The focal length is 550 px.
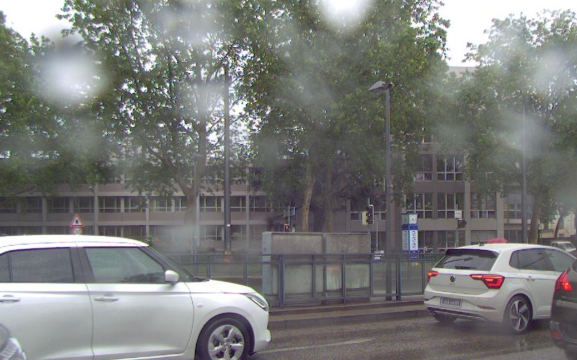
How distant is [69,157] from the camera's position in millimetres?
50309

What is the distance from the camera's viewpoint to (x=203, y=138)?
125 feet

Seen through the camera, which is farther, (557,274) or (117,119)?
(117,119)

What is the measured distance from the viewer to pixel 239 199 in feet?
202

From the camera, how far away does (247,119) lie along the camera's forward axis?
43.7 m

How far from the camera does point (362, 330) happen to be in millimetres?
10806

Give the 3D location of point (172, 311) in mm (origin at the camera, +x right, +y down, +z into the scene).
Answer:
(-1235, 1340, 5694)

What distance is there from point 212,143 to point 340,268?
29237 mm

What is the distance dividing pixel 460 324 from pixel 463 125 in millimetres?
43401

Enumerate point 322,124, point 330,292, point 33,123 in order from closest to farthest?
1. point 330,292
2. point 322,124
3. point 33,123

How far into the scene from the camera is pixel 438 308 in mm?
9041

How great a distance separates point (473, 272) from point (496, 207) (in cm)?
5543

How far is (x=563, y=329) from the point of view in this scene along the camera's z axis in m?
5.74

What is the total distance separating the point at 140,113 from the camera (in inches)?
1283

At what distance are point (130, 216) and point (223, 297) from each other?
2224 inches

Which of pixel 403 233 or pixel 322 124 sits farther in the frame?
pixel 403 233

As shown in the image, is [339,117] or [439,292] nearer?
[439,292]

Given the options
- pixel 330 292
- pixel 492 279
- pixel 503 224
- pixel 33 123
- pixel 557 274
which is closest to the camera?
pixel 557 274

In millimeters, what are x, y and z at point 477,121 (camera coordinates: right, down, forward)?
(17115, -5077, 50184)

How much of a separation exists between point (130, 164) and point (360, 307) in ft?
100.0

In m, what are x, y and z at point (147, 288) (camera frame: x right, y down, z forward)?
(-1.47, 1.09, 5.62)

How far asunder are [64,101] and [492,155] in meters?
31.5

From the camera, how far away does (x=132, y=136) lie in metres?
32.4
